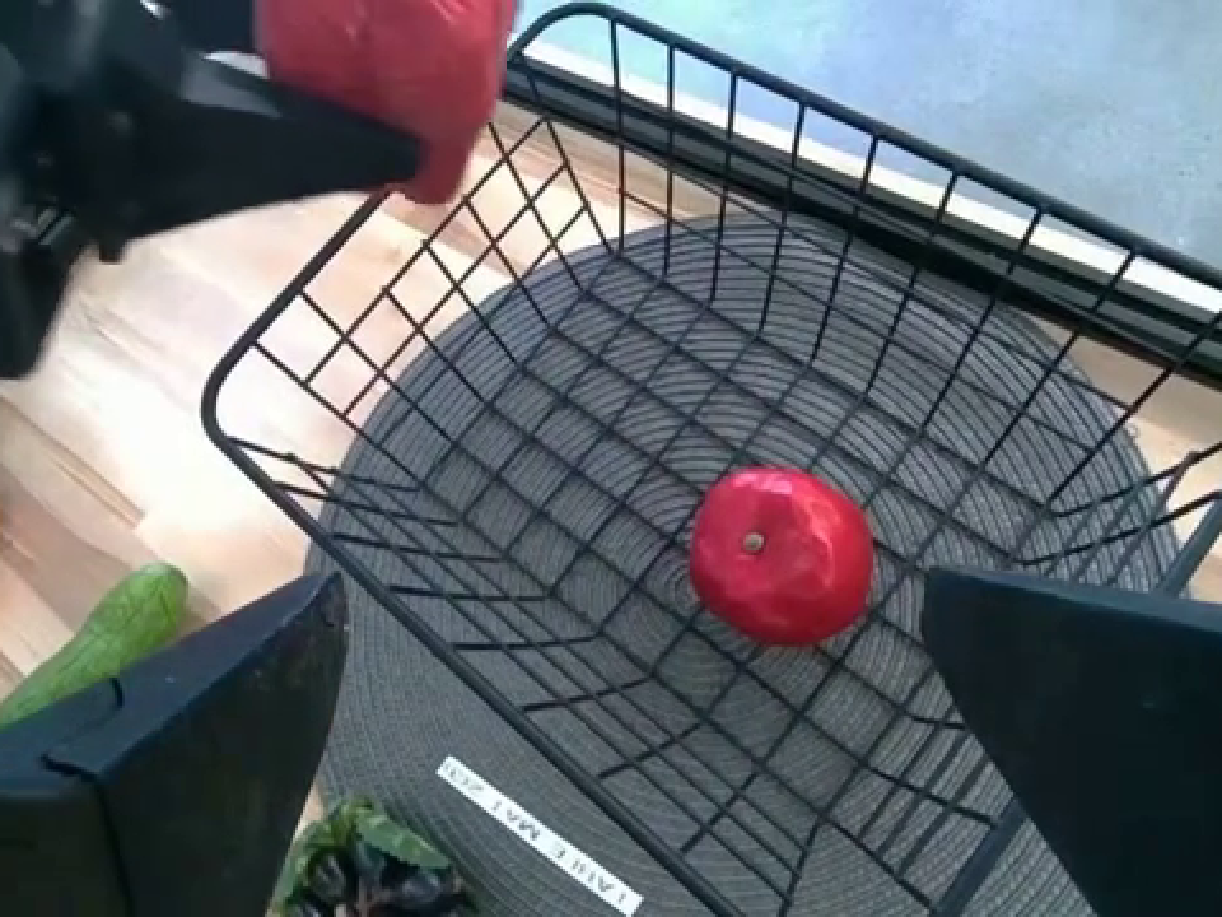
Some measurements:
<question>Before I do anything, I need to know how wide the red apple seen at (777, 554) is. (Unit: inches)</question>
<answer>Approx. 2.6 inches.</answer>
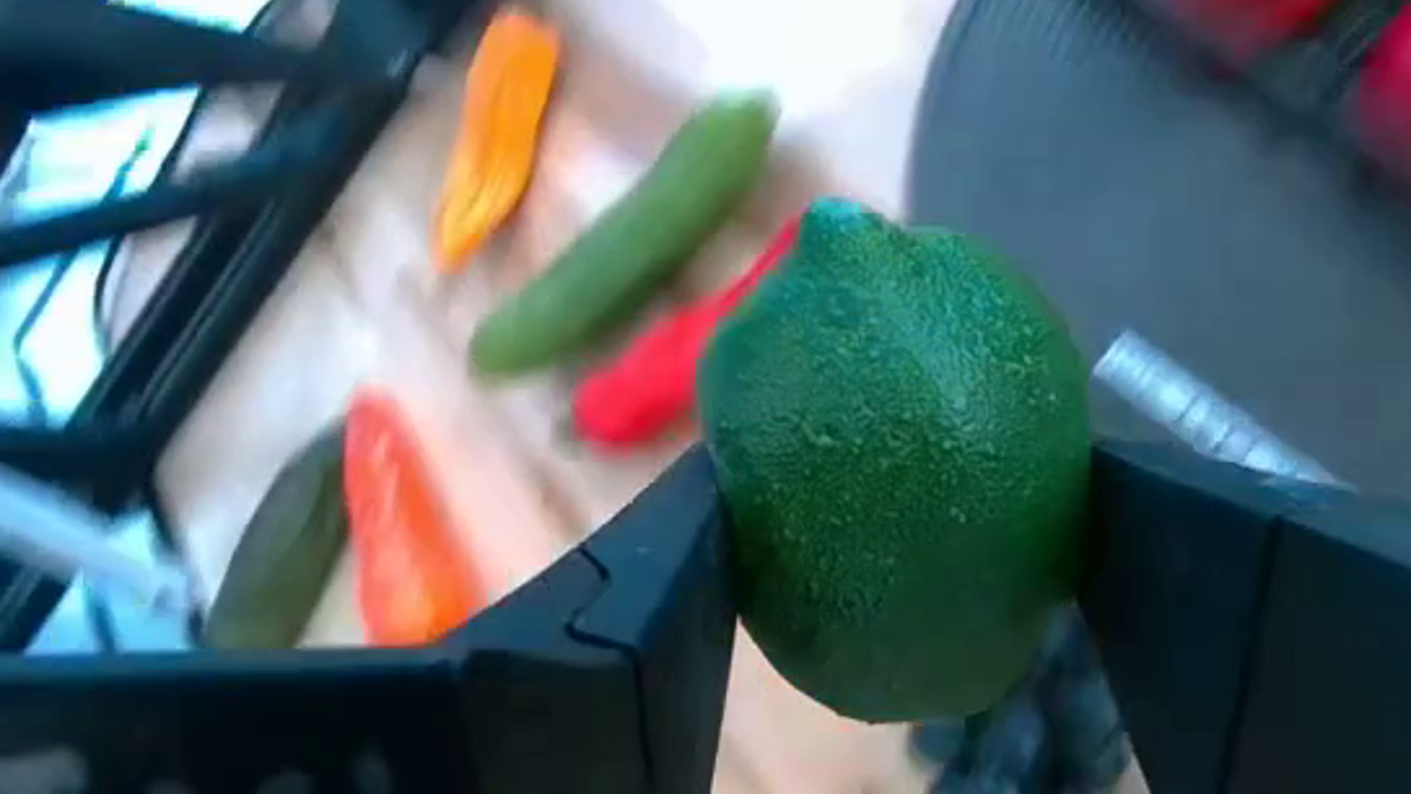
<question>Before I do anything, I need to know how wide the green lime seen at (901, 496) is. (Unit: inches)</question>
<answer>Approx. 1.6 inches.</answer>
